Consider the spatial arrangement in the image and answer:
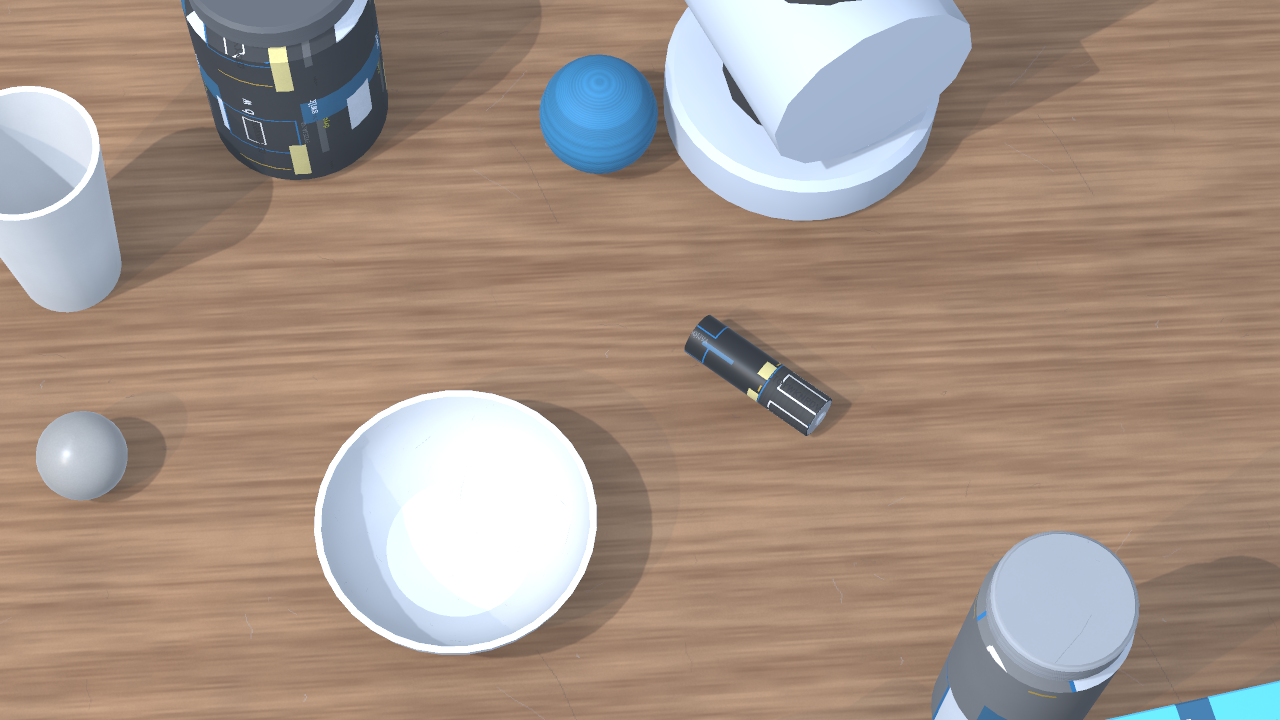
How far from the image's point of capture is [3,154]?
3.304 ft

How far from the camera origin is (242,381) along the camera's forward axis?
3.407ft

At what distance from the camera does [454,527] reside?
1005mm

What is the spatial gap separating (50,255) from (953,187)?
42.8cm

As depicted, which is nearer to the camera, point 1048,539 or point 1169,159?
point 1048,539

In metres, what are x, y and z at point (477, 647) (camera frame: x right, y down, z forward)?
(-0.069, 0.121, 0.945)

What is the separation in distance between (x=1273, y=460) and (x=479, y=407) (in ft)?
1.202

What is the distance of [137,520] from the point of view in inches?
39.67

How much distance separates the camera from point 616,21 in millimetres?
1129

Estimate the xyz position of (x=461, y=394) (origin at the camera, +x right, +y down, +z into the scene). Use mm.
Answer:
(-79, 15, 995)

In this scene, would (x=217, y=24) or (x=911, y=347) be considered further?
(x=911, y=347)

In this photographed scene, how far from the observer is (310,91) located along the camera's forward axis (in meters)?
1.013

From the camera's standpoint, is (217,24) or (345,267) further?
(345,267)

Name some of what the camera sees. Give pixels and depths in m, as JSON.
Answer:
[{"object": "bowl", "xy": [455, 522], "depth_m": 1.006}, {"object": "cup", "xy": [38, 175], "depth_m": 1.030}]

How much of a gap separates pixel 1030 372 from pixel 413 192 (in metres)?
0.307

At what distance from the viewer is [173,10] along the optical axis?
3.695 ft

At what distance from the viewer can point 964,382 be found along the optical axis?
104.7 centimetres

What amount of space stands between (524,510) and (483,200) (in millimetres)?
165
